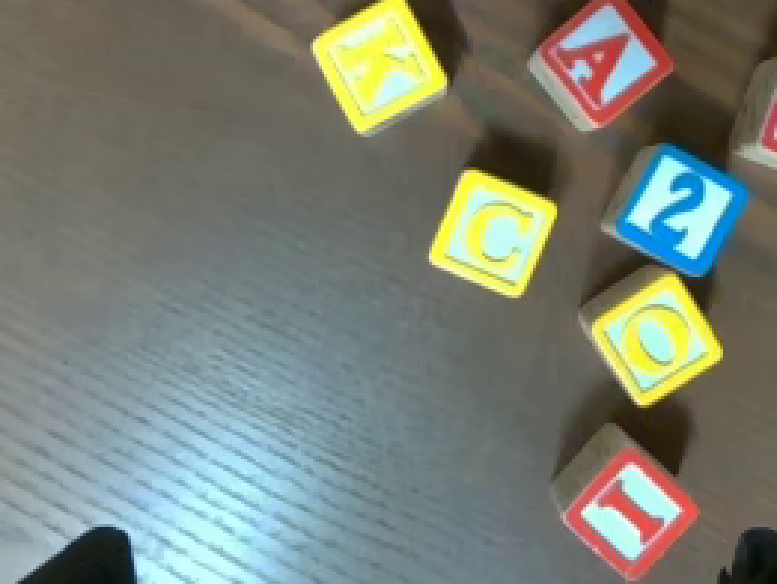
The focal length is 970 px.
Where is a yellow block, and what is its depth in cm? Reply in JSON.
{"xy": [376, 61], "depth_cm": 27.5}
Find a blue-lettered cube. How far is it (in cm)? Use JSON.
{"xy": [674, 210], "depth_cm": 27.7}
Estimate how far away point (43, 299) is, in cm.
31.2
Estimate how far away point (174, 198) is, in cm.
30.9
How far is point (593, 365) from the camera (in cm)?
31.1
